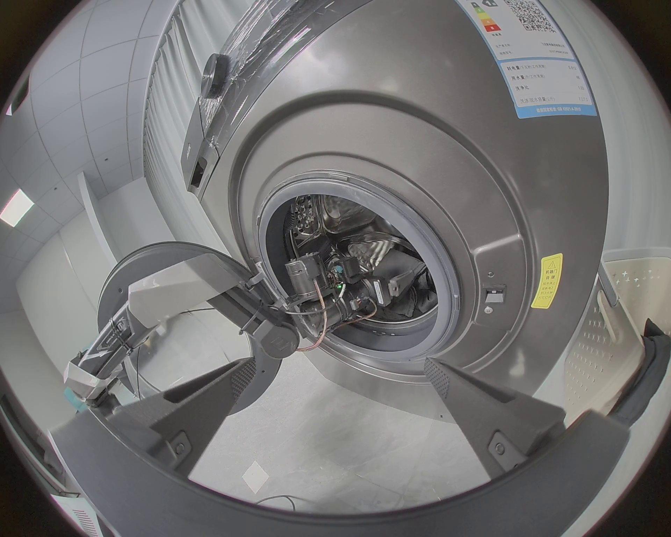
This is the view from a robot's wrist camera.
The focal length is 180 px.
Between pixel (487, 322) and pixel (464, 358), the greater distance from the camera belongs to pixel (464, 358).
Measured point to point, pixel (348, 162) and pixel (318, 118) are 4.7 cm apart.
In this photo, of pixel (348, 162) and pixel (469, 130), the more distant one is pixel (348, 162).
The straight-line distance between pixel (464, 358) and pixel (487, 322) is 8.1 cm.
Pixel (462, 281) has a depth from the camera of 14.7 cm.
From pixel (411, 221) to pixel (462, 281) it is 7.5 cm.
